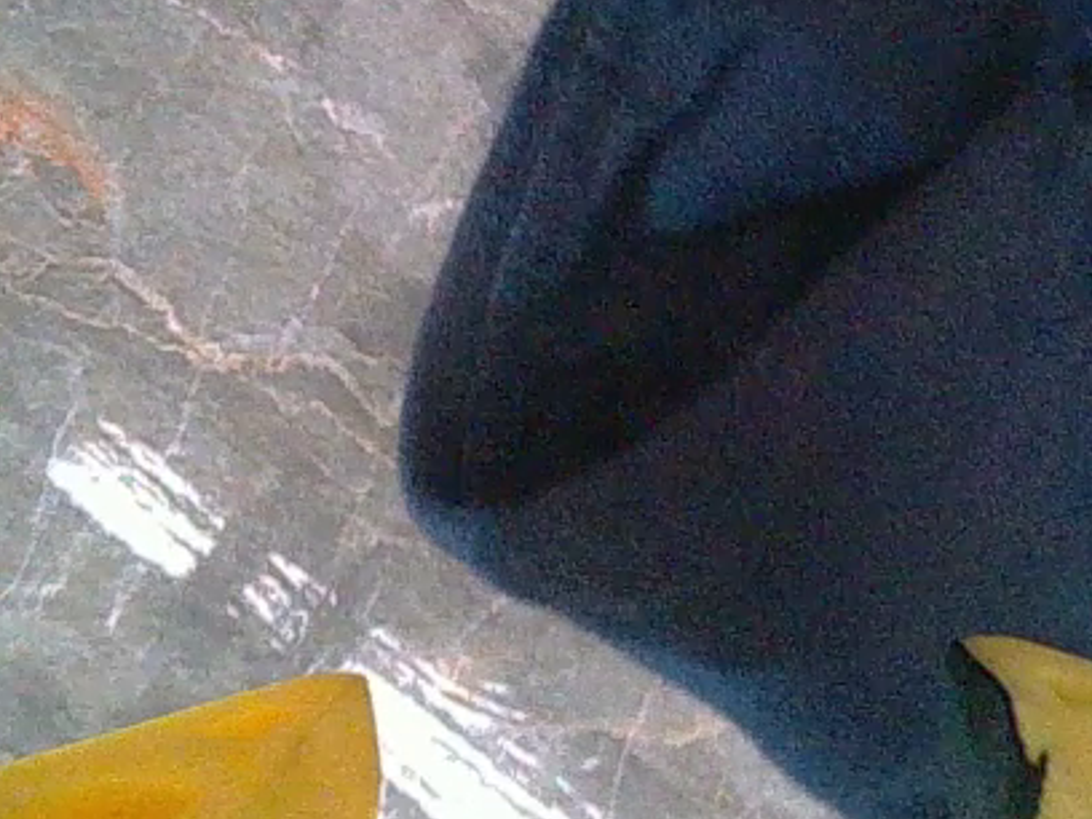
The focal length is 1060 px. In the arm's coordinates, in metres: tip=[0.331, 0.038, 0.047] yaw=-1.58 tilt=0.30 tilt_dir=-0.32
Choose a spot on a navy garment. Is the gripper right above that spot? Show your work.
Navy garment: pixel (986, 226)
Going straight down, the gripper lands at: (632, 555)
Gap right in the picture: about 0.042 m
Gap up in the picture: about 0.037 m
Picture right, in the arm's axes = (cos(yaw), sin(yaw)) = (cos(-1.58), sin(-1.58)) = (-0.009, -1.000)
Picture up, in the arm's axes = (-sin(yaw), cos(yaw)) = (1.000, -0.009)
Move = gap right * picture right + gap up * picture up = 0.042 * (-0.009, -1.000) + 0.037 * (1.000, -0.009) = (0.037, -0.042) m
Target = tip + move = (0.331, 0.038) + (0.037, -0.042) = (0.368, -0.004) m
Length of the move = sqrt(0.037^2 + (-0.042)^2) = 0.056 m
Lined up (within 0.02 m)? 0.056 >= 0.02, so no
